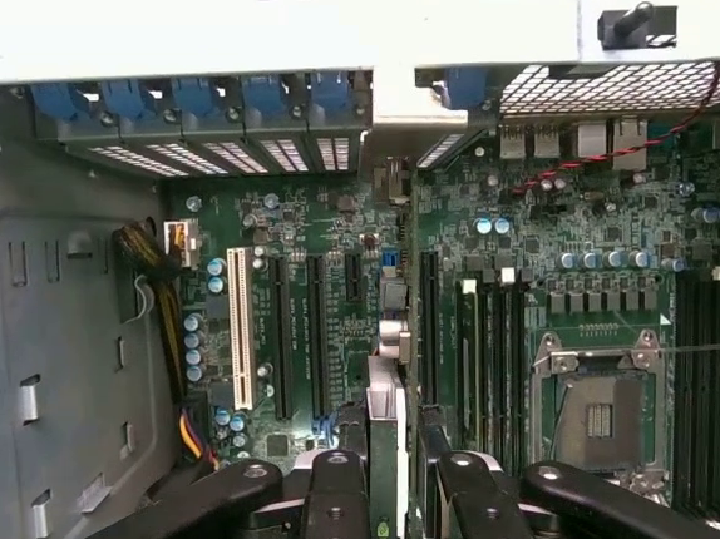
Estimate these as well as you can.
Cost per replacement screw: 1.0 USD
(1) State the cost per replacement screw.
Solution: 1.0 USD
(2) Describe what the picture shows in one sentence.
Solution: A black gripper reaches into an open computer with a green motherboard, expansion slots, memory slots and a processor socket.
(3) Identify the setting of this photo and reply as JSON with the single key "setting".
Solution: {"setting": "inside an open computer case"}
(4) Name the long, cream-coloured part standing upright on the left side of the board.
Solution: an expansion card slot
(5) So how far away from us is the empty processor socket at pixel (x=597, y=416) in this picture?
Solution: ~10.9 inches
